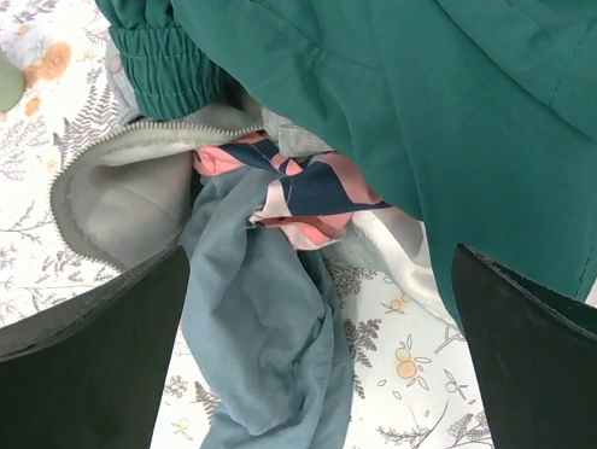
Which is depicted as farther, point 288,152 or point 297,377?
point 297,377

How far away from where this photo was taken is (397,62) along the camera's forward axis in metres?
0.172

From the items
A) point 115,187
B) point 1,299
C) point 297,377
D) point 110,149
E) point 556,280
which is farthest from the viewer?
point 1,299

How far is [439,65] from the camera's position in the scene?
0.167 m

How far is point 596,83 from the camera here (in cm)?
14.9

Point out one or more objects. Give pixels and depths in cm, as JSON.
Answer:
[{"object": "slate-blue cloth", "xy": [261, 334], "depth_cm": 28.6}, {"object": "dark teal garment", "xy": [472, 70], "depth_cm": 16.5}]

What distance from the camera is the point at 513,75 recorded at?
15.6 centimetres

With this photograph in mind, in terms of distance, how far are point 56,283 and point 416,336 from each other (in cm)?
33.4

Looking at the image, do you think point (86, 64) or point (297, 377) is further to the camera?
point (86, 64)

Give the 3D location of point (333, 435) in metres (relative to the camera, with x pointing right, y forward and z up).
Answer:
(0.024, 0.321, -0.141)

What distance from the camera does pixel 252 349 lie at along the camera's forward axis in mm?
278

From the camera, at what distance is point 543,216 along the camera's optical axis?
0.568 feet

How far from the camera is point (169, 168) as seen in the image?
316mm

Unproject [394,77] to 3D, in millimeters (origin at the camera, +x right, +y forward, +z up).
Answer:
(36, 173, 55)

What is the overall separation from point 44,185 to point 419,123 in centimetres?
43.1

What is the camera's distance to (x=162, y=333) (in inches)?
5.18

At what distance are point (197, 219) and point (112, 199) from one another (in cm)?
5.2

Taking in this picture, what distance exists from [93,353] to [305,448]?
0.256 metres
